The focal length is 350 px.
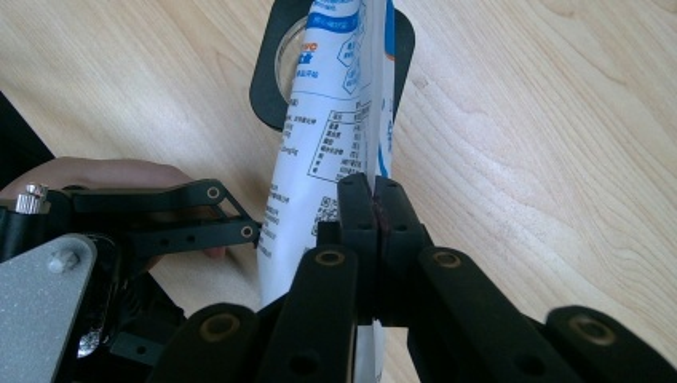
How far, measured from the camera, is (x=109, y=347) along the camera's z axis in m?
0.14

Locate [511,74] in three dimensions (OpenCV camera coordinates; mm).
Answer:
(128, -86, 254)

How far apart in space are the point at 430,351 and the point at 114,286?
121 millimetres

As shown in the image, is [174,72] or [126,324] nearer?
[126,324]

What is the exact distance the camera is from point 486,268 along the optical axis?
259 millimetres

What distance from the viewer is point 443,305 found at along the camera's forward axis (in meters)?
0.06

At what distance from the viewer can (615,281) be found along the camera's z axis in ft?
0.85

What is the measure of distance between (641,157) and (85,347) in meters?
0.36

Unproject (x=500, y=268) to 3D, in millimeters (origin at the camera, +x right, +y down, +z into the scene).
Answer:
(122, 58, 259)

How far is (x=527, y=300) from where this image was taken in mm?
260

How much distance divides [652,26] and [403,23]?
0.718ft

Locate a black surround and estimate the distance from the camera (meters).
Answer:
(273, 82), 0.170 meters

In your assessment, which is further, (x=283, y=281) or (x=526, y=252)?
(x=526, y=252)

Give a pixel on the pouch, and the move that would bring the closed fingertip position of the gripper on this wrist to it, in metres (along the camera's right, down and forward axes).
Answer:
(320,144), offset (-0.016, -0.025, 0.023)

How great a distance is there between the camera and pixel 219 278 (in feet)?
0.84

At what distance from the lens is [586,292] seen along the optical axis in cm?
26.0

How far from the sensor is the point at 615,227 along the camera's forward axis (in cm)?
25.9

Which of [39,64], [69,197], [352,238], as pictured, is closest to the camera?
[352,238]

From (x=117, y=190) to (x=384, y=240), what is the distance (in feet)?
0.38
